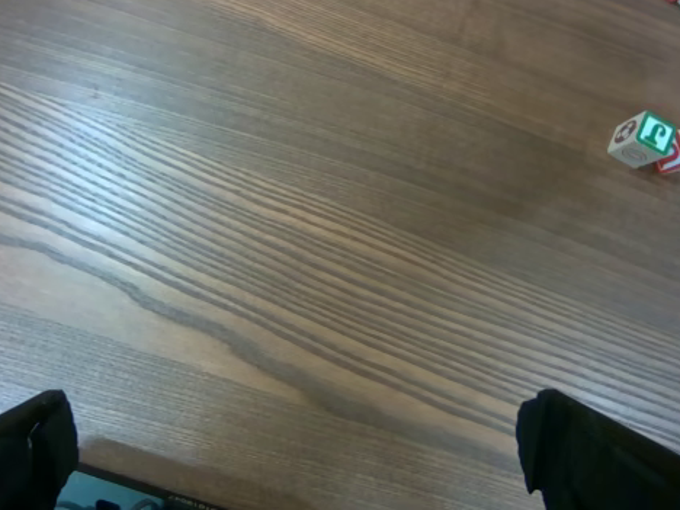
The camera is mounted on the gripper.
How far must I push the gripper forward so the fingertips line up with the green-faced cube at pixel column 644, row 134 in inches? A rough figure will do. Use a full sentence.
Answer:
For the fingertips to be even with the green-faced cube at pixel column 644, row 134, the arm must advance 12 in.
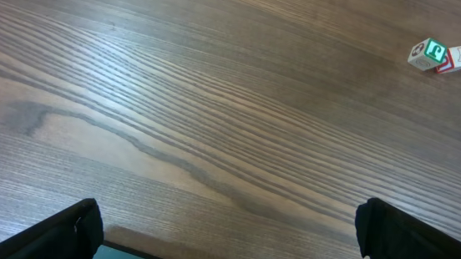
How far must I push the gripper forward so the fingertips line up with the green-faced cube at pixel column 428, row 51 in inches? A rough figure will do. Use a full sentence.
Answer:
For the fingertips to be even with the green-faced cube at pixel column 428, row 51, the arm must advance 12 in.
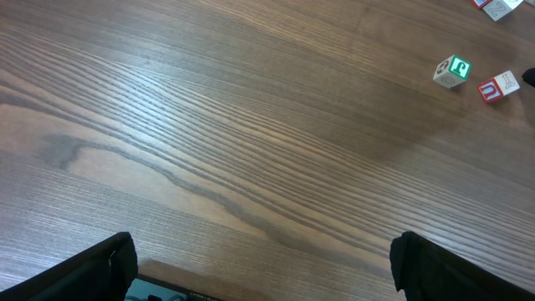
How far must I push the gripper forward so the fingertips line up with the green-faced cube at pixel column 452, row 71 in inches? A rough figure will do. Use a full sentence.
Answer:
For the fingertips to be even with the green-faced cube at pixel column 452, row 71, the arm must advance 12 in.
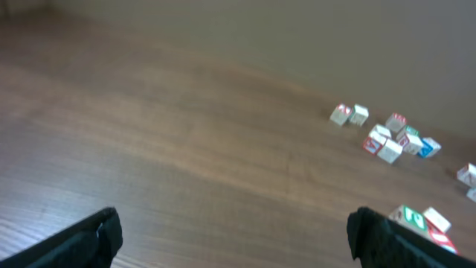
How far must I push the gripper forward so the fingertips line up with the red-faced cube at pixel column 374, row 142 in inches? A rough figure will do. Use a full sentence.
Answer:
For the fingertips to be even with the red-faced cube at pixel column 374, row 142, the arm must advance 13 in.
